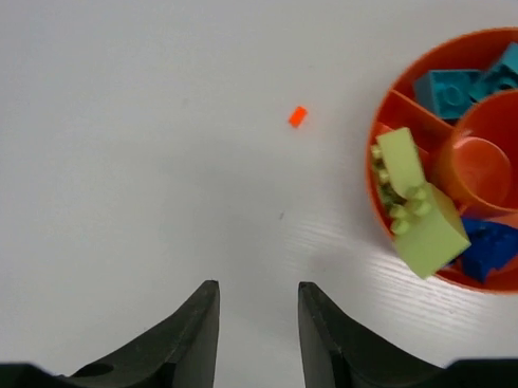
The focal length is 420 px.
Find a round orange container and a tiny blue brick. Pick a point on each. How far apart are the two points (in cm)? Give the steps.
Round orange container: pixel (517, 185), depth ≈ 27.6 cm
Tiny blue brick: pixel (442, 90), depth ≈ 26.3 cm
Offset in the image plane ≈ 8.2 cm
Depth offset = 27.6 − 26.3 = 1.3 cm
Straight-line distance = √(offset in the image plane² + depth offset²) = √(8.2² + 1.3²) = 8.3 cm
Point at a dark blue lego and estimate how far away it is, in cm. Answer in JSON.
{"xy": [498, 243], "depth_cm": 25.7}
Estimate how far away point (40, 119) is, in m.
0.398
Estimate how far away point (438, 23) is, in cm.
32.7
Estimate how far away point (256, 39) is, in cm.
35.7
